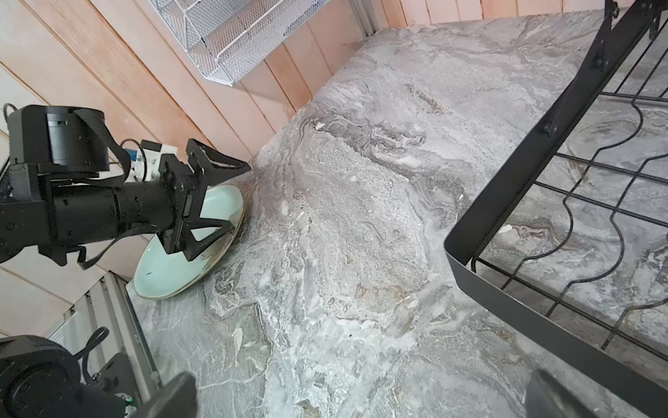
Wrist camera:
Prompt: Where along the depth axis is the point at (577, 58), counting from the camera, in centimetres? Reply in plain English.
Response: Looking through the camera, the point at (577, 58) is about 40.4 centimetres away.

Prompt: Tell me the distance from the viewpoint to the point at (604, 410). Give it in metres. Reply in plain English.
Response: Seen from the camera, the point at (604, 410) lies at a depth of 0.207 metres.

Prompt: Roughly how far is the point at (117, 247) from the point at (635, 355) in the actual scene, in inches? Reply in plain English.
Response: The point at (635, 355) lies at a distance from the point at (117, 247) of about 28.5 inches.

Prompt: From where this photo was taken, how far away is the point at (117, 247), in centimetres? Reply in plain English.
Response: The point at (117, 247) lies at roughly 63.8 centimetres from the camera.

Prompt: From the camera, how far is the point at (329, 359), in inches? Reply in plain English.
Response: The estimated depth of the point at (329, 359) from the camera is 12.8 inches.

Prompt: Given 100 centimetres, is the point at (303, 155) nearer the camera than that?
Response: yes

